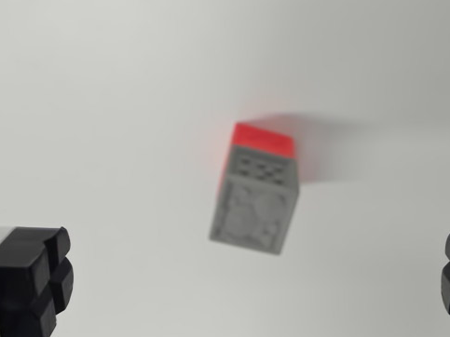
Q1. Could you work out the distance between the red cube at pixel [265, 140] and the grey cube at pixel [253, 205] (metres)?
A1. 0.088 metres

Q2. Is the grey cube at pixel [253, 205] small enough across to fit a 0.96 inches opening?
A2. no

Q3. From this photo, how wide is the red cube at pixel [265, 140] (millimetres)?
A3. 53 millimetres

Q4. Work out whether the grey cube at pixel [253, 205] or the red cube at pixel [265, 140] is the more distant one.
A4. the red cube

